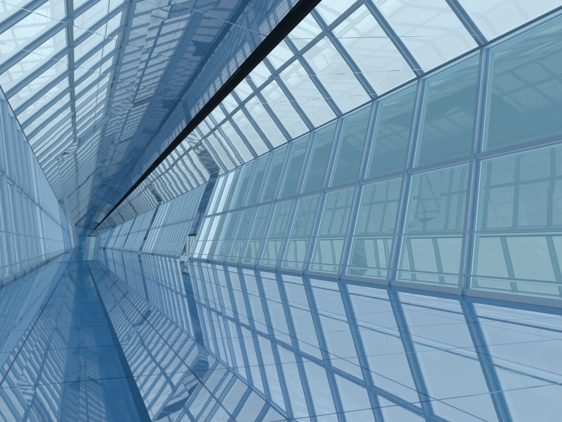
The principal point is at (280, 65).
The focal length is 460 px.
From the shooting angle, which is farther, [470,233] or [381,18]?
[470,233]

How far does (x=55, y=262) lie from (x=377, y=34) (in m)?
17.8

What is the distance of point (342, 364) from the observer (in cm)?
295

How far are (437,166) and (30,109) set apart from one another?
1127 centimetres

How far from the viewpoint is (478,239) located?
44.0m

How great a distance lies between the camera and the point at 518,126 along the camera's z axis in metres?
50.6

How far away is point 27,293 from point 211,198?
15.8 metres

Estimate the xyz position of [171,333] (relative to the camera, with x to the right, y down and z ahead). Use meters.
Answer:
(-0.93, 2.27, 3.96)

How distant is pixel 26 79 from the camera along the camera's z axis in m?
10.9

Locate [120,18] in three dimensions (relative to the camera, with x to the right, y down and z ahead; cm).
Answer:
(-249, -73, 720)

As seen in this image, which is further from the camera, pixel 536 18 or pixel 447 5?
pixel 536 18

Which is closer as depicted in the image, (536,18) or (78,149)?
(536,18)

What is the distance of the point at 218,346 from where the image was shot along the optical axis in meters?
3.45

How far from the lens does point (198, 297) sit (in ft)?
21.9

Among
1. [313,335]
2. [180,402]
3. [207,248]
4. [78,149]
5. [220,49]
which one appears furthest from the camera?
[207,248]

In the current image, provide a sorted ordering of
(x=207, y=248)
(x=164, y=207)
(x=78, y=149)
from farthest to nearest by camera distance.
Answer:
(x=164, y=207) > (x=207, y=248) > (x=78, y=149)

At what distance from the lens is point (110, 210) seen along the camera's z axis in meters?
42.0

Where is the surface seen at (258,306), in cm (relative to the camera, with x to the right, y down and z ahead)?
(-28, 298, 576)

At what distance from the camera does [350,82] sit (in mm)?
10348

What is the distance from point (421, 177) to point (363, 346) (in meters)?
42.7

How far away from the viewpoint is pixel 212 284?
29.5ft

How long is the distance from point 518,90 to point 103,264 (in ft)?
158

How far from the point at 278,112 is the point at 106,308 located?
23.4 ft
